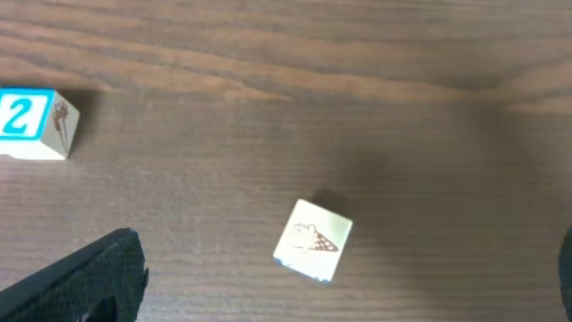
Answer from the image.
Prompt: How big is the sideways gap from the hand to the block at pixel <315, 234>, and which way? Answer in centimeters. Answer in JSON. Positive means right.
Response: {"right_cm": -1.5}

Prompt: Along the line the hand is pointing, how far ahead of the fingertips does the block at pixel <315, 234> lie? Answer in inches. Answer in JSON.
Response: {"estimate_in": 3.6}

